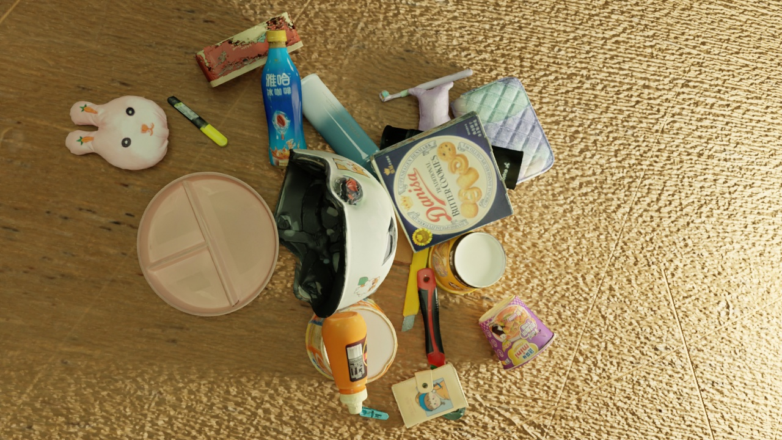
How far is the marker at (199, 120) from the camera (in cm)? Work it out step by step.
Opposite edges: (169, 97), (226, 145)
True size parallel to the image plane: about 12.7 cm
Apparent size = sqrt((226 - 169)^2 + (145 - 97)^2) = 75 px
Focal length: about 560 px
Depth = focal length * true size / apparent size = 560 * 12.7 / 75 = 94.8 cm
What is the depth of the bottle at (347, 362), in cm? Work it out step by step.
Opposite edges: (349, 311), (350, 413)
True size parallel to the image plane: about 15.1 cm
Apparent size = sqrt((350 - 349)^2 + (413 - 311)^2) = 102 px
Depth = focal length * true size / apparent size = 560 * 15.1 / 102 = 82.9 cm
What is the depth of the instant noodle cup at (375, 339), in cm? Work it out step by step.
Opposite edges: (305, 340), (397, 340)
True size parallel to the image plane: about 15.1 cm
Apparent size = 397 - 305 = 92 px
Depth = focal length * true size / apparent size = 560 * 15.1 / 92 = 91.9 cm
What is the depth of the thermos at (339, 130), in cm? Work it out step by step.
Opposite edges: (301, 86), (375, 174)
True size parallel to the image plane: about 19.8 cm
Apparent size = sqrt((375 - 301)^2 + (174 - 86)^2) = 115 px
Depth = focal length * true size / apparent size = 560 * 19.8 / 115 = 96.4 cm
